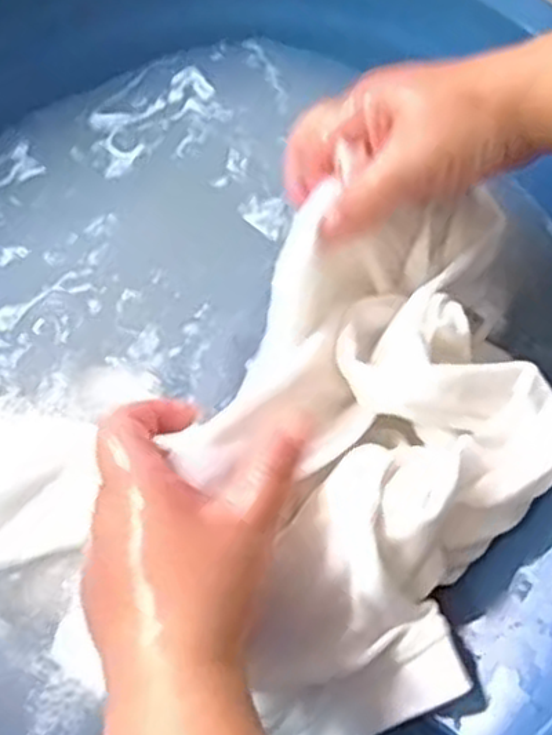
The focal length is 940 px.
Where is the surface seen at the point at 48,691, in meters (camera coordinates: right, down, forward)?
(-0.101, 0.146, 0.445)

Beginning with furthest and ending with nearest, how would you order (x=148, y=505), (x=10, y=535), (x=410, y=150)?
(x=10, y=535) → (x=410, y=150) → (x=148, y=505)

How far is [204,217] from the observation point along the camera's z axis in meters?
0.533

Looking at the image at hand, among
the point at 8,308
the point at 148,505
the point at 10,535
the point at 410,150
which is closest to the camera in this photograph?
the point at 148,505

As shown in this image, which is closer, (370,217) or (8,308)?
(370,217)

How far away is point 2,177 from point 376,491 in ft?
1.035

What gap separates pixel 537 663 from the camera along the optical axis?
359 mm

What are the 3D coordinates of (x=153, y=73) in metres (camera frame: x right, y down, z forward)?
(-0.070, -0.173, 0.568)

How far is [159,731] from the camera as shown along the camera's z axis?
0.315 meters

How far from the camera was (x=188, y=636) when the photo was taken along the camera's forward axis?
1.067 feet

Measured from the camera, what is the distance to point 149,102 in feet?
1.846

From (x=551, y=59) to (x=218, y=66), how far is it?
248 mm

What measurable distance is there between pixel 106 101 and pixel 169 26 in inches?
2.22

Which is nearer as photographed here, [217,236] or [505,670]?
[505,670]

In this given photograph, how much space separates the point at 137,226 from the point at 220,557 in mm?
249

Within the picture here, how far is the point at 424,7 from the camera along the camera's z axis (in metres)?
0.505

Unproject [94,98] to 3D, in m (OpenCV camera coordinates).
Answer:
(-0.104, -0.158, 0.572)

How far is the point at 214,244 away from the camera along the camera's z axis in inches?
20.71

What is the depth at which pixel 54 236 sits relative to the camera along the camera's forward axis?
53.7 centimetres

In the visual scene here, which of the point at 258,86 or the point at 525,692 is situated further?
the point at 258,86

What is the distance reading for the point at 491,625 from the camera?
1.233 ft

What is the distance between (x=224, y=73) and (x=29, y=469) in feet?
0.814

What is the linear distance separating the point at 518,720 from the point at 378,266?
206mm
